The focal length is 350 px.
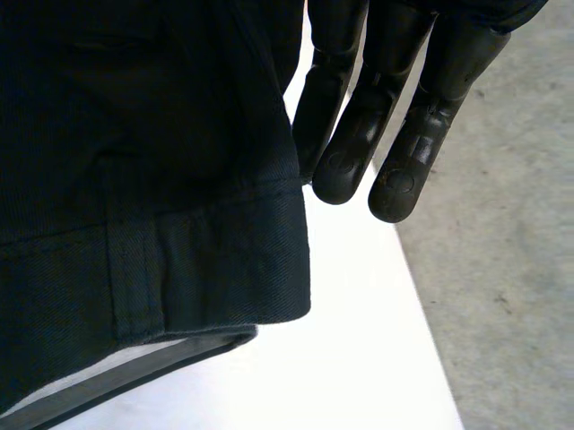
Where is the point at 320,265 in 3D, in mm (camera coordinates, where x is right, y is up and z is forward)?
(30, -44, 294)

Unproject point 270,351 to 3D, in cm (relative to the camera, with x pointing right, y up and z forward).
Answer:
(-0.8, -8.3, 20.9)

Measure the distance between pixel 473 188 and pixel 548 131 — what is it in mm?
109

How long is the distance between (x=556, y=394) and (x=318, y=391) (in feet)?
1.399

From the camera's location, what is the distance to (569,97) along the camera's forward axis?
16.73 inches

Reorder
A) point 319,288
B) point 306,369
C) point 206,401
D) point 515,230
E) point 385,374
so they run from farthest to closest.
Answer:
point 515,230 → point 385,374 → point 319,288 → point 306,369 → point 206,401

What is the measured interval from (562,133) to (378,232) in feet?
0.840

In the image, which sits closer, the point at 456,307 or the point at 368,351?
the point at 368,351

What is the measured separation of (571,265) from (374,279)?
26.7cm

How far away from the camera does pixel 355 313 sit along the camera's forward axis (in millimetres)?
323

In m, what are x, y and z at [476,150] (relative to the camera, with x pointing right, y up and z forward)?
(0.264, 0.084, 0.481)

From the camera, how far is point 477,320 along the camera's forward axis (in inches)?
19.83

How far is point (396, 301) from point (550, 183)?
0.808 feet

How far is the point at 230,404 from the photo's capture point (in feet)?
0.570

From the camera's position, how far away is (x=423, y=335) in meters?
0.502

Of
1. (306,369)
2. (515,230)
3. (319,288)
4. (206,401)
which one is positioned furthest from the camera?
(515,230)

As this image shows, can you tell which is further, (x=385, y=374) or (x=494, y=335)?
(x=494, y=335)

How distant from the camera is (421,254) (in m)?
0.533

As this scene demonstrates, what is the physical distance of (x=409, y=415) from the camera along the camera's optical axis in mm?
361

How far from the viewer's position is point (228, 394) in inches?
6.85

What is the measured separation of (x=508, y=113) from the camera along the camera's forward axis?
457 millimetres

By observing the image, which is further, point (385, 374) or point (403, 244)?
point (403, 244)

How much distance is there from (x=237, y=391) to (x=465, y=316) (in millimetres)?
444
